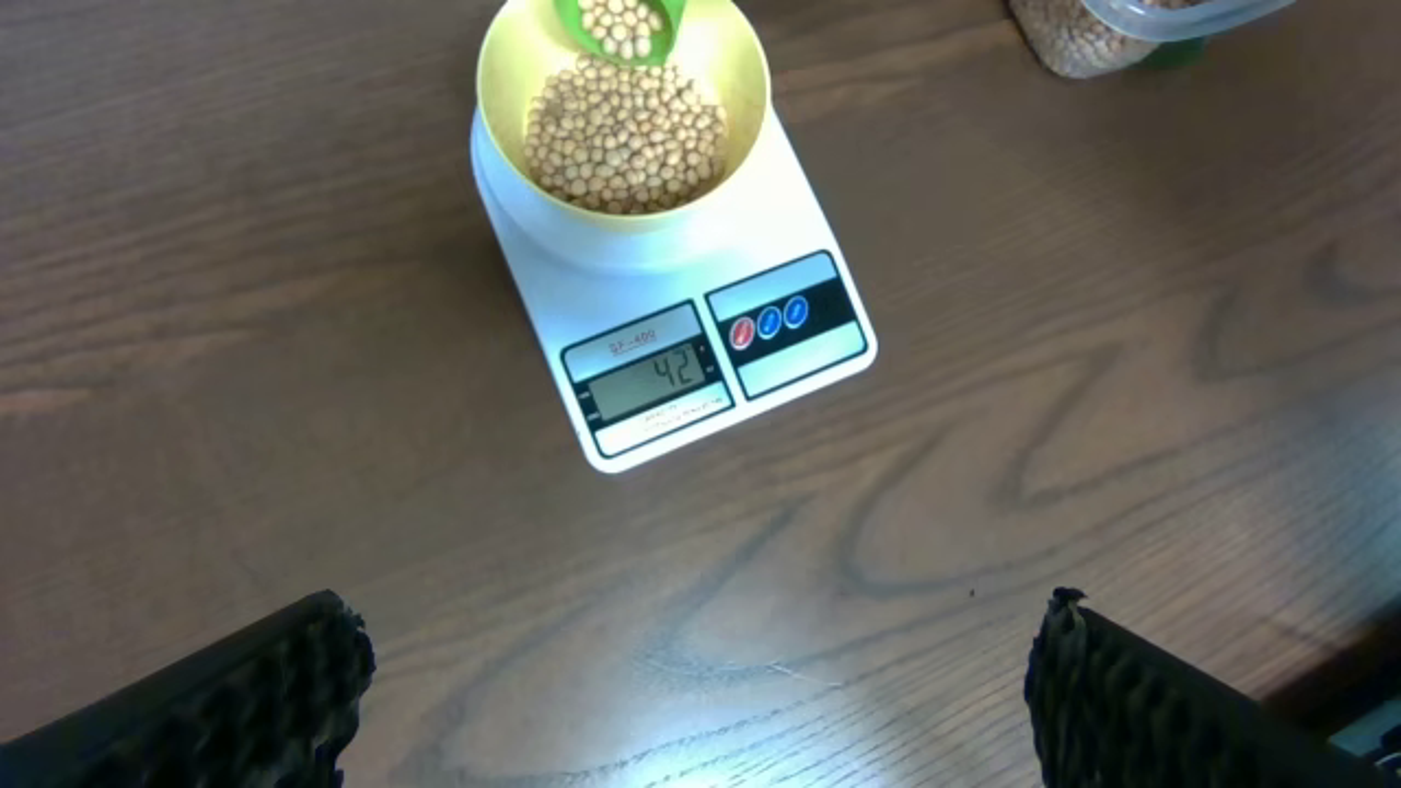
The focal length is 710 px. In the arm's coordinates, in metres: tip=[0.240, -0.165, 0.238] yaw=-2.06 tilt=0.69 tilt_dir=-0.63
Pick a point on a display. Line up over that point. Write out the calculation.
Display: pixel (653, 379)
Where the gripper would land: (642, 581)
Gap right in the image ≈ 0.002 m
Gap up in the image ≈ 0.092 m
Image right, in the arm's axes = (cos(yaw), sin(yaw)) = (cos(-2.06), sin(-2.06)) = (-0.470, -0.883)
Image up, in the arm's axes = (-sin(yaw), cos(yaw)) = (0.883, -0.470)
Move = gap right * image right + gap up * image up = 0.002 * (-0.470, -0.883) + 0.092 * (0.883, -0.470) = (0.080, -0.045) m
Target = tip + move = (0.240, -0.165) + (0.080, -0.045) = (0.320, -0.210) m
Length of the move = sqrt(0.080^2 + (-0.045)^2) = 0.092 m
Lined up already (within 0.02 m)? 0.092 >= 0.02, so no
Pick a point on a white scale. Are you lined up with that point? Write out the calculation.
White scale: pixel (697, 316)
Where the gripper would land: (642, 581)
Gap right in the image ≈ 0.021 m
Gap up in the image ≈ 0.122 m
Image right, in the arm's axes = (cos(yaw), sin(yaw)) = (cos(-2.06), sin(-2.06)) = (-0.470, -0.883)
Image up, in the arm's axes = (-sin(yaw), cos(yaw)) = (0.883, -0.470)
Move = gap right * image right + gap up * image up = 0.021 * (-0.470, -0.883) + 0.122 * (0.883, -0.470) = (0.098, -0.076) m
Target = tip + move = (0.240, -0.165) + (0.098, -0.076) = (0.338, -0.241) m
Length of the move = sqrt(0.098^2 + (-0.076)^2) = 0.124 m
Lined up (within 0.02 m)? 0.124 >= 0.02, so no
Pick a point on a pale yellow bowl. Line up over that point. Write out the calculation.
Pale yellow bowl: pixel (528, 47)
Where the gripper would land: (642, 581)
Gap right in the image ≈ -0.058 m
Gap up in the image ≈ 0.224 m
Image right, in the arm's axes = (cos(yaw), sin(yaw)) = (cos(-2.06), sin(-2.06)) = (-0.470, -0.883)
Image up, in the arm's axes = (-sin(yaw), cos(yaw)) = (0.883, -0.470)
Move = gap right * image right + gap up * image up = -0.058 * (-0.470, -0.883) + 0.224 * (0.883, -0.470) = (0.225, -0.054) m
Target = tip + move = (0.240, -0.165) + (0.225, -0.054) = (0.465, -0.219) m
Length of the move = sqrt(0.225^2 + (-0.054)^2) = 0.231 m
Lined up already (within 0.02 m)? 0.231 >= 0.02, so no
